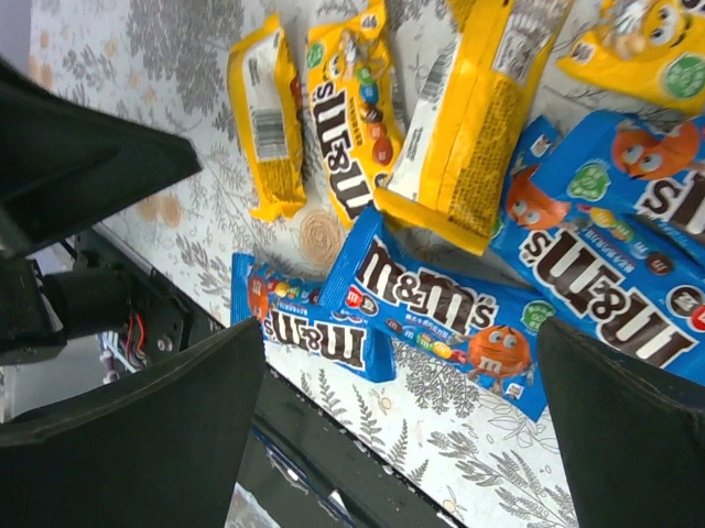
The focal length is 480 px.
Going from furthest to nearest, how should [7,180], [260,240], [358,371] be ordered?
[260,240] > [358,371] > [7,180]

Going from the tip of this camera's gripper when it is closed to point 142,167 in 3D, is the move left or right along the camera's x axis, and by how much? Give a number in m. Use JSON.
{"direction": "left", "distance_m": 0.111}

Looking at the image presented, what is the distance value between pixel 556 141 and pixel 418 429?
0.617ft

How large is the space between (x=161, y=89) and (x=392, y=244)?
277 mm

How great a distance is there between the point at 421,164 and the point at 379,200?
0.032 meters

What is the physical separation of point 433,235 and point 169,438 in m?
0.202

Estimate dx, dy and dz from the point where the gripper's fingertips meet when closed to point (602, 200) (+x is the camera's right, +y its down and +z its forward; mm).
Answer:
(82, -45, 27)

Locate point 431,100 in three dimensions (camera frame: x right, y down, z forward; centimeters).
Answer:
(3.7, -7.6, 21.9)

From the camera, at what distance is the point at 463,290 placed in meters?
0.235

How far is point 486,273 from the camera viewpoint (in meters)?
0.253

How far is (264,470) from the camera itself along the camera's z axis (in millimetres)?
391

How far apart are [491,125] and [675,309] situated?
0.112 m

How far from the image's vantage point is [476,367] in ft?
0.802

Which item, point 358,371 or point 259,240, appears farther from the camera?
point 259,240

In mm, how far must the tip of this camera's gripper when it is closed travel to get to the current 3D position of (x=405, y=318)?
108

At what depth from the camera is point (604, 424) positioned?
0.093 m

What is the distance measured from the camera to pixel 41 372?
2.196 ft

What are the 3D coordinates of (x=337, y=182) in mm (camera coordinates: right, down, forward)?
(-8, -47, 275)

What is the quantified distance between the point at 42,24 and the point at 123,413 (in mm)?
609

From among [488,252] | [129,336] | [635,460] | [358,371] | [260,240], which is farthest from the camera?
[129,336]

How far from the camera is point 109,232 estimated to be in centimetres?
50.6

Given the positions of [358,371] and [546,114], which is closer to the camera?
[546,114]

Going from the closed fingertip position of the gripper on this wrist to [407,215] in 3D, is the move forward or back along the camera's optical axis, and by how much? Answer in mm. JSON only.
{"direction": "forward", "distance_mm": 92}

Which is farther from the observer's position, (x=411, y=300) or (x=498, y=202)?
(x=411, y=300)

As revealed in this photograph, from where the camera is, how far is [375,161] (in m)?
0.255

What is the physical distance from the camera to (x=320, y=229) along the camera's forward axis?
324mm

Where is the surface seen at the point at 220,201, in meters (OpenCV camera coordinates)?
(-0.102, -0.049, 0.386)
